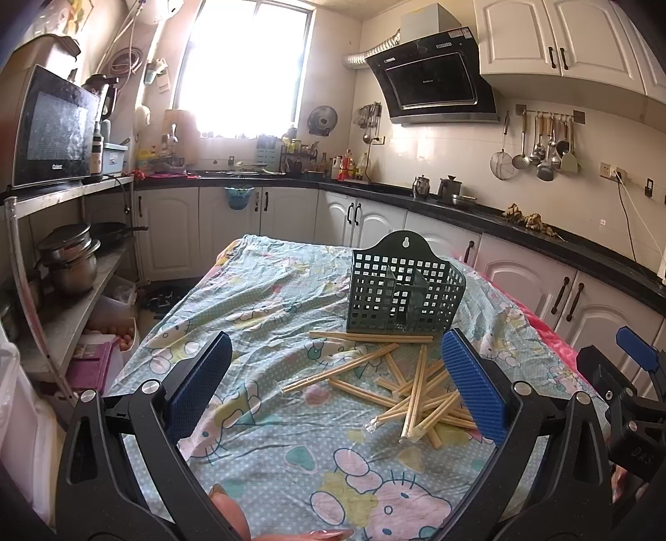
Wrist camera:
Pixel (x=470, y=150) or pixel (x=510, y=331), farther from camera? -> Pixel (x=470, y=150)
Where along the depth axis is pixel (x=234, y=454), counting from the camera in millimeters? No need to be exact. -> 179 mm
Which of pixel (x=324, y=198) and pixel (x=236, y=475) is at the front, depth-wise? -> Pixel (x=236, y=475)
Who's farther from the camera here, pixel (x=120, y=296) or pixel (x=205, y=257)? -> Pixel (x=205, y=257)
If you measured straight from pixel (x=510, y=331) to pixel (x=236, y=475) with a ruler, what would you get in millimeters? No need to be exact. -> 535 mm
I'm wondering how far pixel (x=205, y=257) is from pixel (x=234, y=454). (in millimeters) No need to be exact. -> 1543 mm
